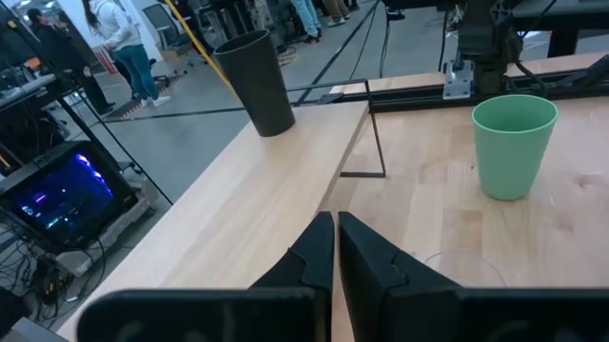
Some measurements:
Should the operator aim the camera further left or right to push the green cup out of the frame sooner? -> left
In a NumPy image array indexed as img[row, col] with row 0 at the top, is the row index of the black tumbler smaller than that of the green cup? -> yes
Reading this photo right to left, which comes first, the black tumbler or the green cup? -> the green cup
